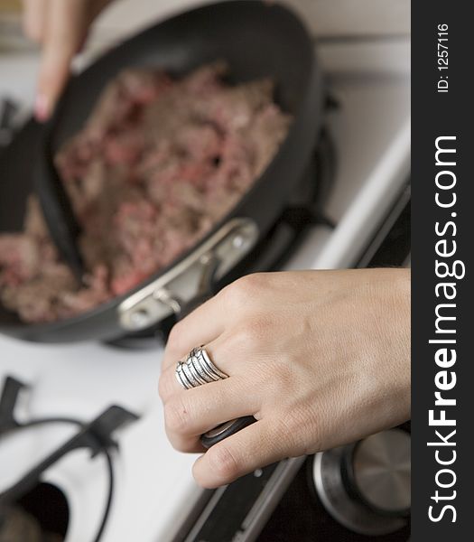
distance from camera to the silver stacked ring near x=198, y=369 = 14.9 in.
